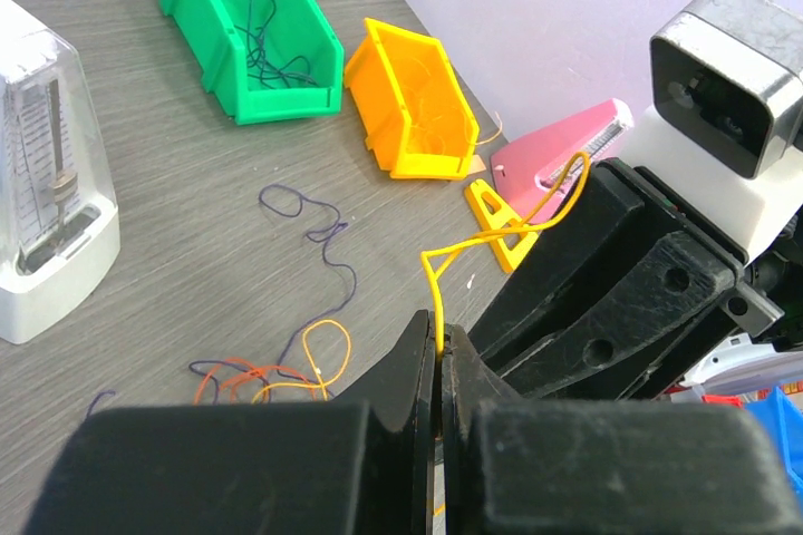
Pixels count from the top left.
Should you shift left or right to be lined up with the orange bin near x=407, y=116?
Left

To get my fingers lined up with the green bin near x=262, y=95, which way and how far do I move sideways?
6.7 inches left

Is the gripper currently to the right of the white metronome near x=46, y=201, so that it must move left?
Yes

Report the distance the white metronome near x=46, y=201 lies ahead of the fingertips along the gripper's heading.
4.1 inches

What's the approach distance from the fingertips to the orange bin near x=407, y=116?
15.0 inches

Along the direction of approach, how far does the green bin near x=262, y=95 lie ahead of the tips?
13.0 inches

